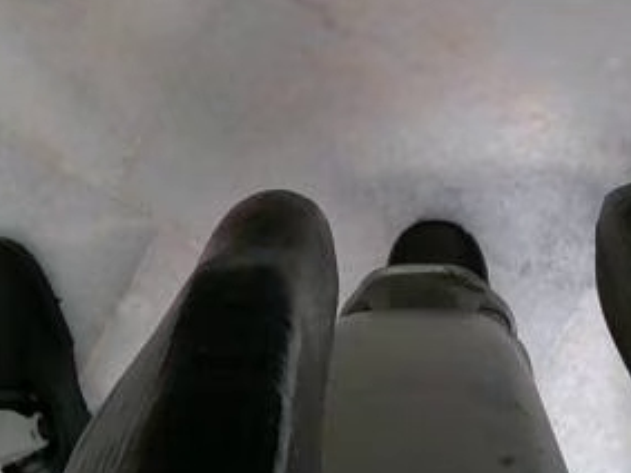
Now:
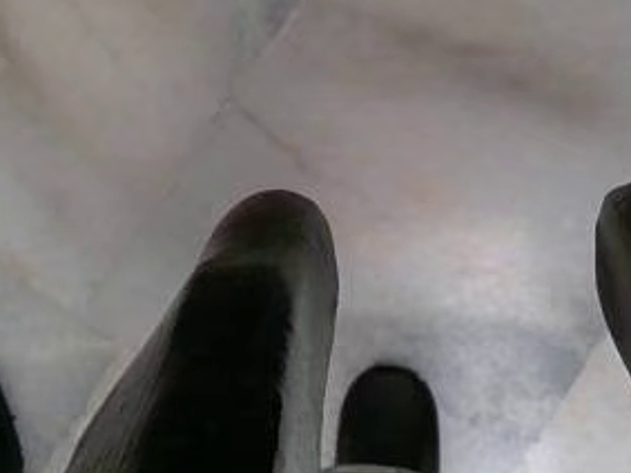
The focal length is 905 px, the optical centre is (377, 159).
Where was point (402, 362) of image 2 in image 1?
[446, 216]
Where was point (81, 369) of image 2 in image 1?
[120, 248]
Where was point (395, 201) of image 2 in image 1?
[428, 52]
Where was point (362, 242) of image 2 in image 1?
[396, 97]
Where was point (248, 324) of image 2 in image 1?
on the gripper
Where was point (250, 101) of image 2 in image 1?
out of view
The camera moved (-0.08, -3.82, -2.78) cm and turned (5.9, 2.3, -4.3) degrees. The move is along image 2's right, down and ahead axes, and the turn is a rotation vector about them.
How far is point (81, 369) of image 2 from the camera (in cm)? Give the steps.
Same point in image 1: (120, 248)
Lens distortion: small
Without the rotation = (120, 248) rotated by (-5.9, -2.3, 4.3) degrees = (66, 323)
Disparity in y = 323 - 369 = -46 px
Pixels from centre = 323 - 159 = 164 px
Depth = (focal length · move down - pixels from centre · move ahead) / disparity = (905 · (-3.82) - 164 · (-2.78)) / (-46) = (-3457.1 - (-455.92)) / (-46) = -3001.18 / (-46) = 65.2 cm
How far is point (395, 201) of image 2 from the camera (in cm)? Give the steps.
Same point in image 1: (428, 52)
Lens distortion: small
Without the rotation = (428, 52) rotated by (-5.9, -2.3, 4.3) degrees = (396, 148)
Disparity in y = 148 - 201 = -53 px
Pixels from centre = 148 - 159 = -11 px
Depth = (focal length · move down - pixels from centre · move ahead) / disparity = (905 · (-3.82) - (-11) · (-2.78)) / (-53) = (-3457.1 - 30.58) / (-53) = -3487.68 / (-53) = 65.8 cm
